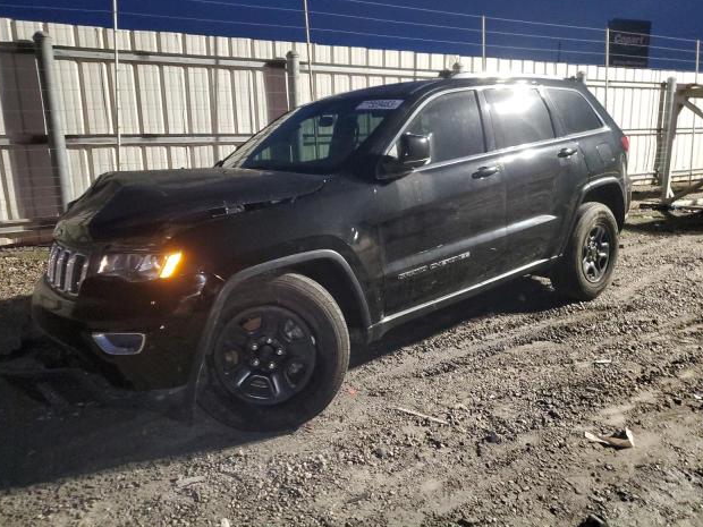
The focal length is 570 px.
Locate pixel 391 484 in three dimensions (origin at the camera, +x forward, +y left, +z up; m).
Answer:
(2.54, -0.18, -0.99)

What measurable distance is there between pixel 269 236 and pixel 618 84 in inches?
477

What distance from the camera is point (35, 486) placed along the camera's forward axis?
257 cm

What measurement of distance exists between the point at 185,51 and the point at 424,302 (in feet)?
18.9

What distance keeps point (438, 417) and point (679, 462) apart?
3.81ft

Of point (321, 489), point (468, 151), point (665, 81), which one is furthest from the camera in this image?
point (665, 81)

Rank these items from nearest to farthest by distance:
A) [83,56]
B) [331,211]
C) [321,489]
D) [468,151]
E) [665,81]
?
[321,489] < [331,211] < [468,151] < [83,56] < [665,81]

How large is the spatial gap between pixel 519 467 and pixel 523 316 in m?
2.25

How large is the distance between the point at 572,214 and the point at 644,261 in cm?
235

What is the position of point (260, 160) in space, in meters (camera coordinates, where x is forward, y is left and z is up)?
(3.99, 0.64, 0.73)

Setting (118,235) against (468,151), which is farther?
(468,151)

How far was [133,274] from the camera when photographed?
261cm

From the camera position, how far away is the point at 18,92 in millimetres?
6787

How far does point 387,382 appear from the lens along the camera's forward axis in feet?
11.8

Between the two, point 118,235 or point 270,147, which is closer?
point 118,235

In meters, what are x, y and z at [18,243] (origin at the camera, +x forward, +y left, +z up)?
(7.02, 4.14, 0.25)

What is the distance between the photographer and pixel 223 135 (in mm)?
8131

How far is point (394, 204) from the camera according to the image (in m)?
3.39

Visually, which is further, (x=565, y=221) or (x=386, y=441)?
(x=565, y=221)

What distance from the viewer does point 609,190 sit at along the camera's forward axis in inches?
204

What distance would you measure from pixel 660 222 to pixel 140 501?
8.81 m

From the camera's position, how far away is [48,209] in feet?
23.4

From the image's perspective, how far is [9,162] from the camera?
270 inches
